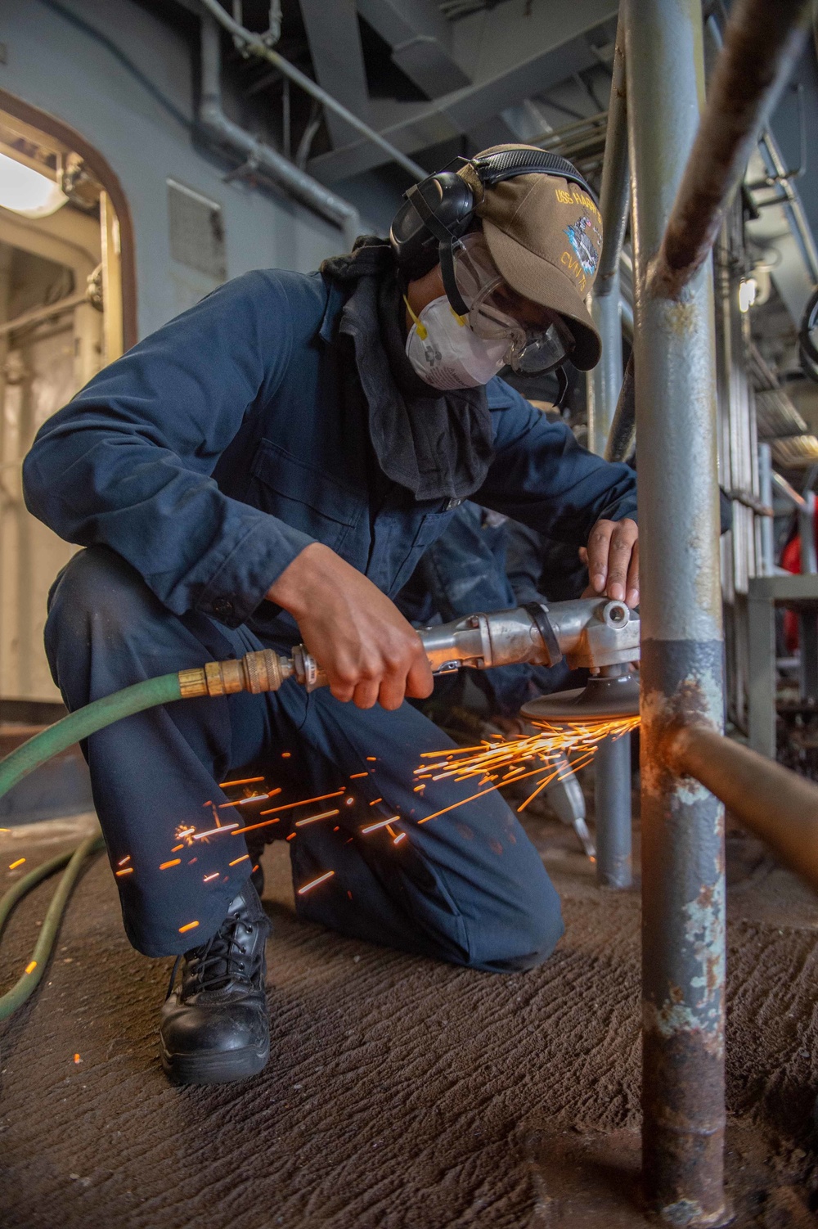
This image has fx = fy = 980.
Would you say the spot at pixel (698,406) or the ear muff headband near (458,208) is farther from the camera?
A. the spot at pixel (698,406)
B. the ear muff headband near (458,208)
B
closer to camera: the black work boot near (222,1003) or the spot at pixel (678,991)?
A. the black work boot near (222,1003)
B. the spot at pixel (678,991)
B
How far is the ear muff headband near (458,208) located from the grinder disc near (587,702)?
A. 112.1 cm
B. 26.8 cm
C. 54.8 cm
C
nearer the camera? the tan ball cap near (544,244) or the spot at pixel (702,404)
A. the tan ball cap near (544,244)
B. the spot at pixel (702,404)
B
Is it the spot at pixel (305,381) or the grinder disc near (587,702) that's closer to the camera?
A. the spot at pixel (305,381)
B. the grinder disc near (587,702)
B
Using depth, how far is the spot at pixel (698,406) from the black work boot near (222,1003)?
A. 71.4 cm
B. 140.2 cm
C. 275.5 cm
A
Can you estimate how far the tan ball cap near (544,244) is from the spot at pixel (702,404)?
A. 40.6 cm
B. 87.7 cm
A
